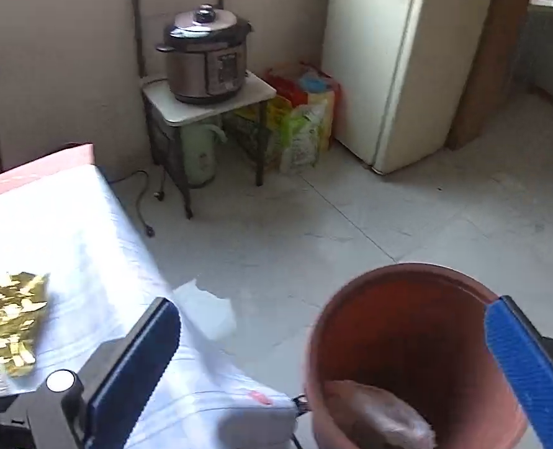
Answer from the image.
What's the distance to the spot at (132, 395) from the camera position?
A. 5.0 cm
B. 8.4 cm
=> B. 8.4 cm
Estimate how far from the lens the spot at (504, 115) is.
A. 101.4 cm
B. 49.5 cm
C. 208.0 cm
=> C. 208.0 cm
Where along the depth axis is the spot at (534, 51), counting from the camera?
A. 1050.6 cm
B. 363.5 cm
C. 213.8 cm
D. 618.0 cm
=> C. 213.8 cm
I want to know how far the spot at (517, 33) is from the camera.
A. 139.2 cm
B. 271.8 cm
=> A. 139.2 cm
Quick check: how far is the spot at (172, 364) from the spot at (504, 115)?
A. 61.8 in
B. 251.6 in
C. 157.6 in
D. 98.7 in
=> D. 98.7 in
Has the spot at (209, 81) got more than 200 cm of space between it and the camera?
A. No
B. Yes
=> A. No
